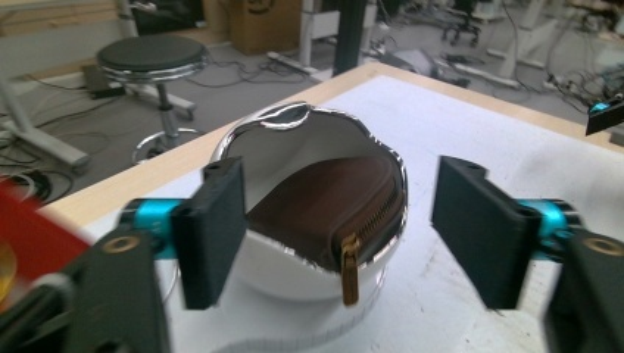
(1) What is the true 3D distance from the point at (434, 36) to the point at (426, 325)? Round it.
Solution: About 3.6 meters.
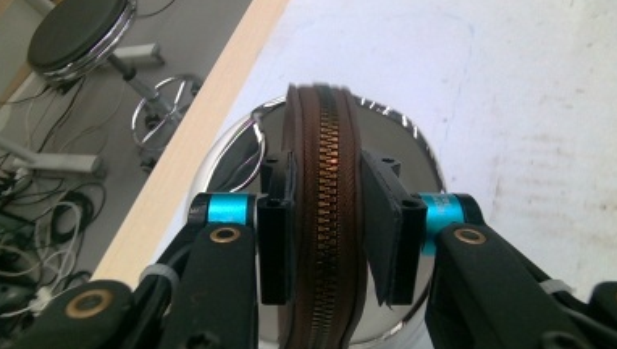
(2) What is the true 3D distance from the point at (165, 181) to the point at (462, 104)? Round it.
Solution: About 0.3 meters.
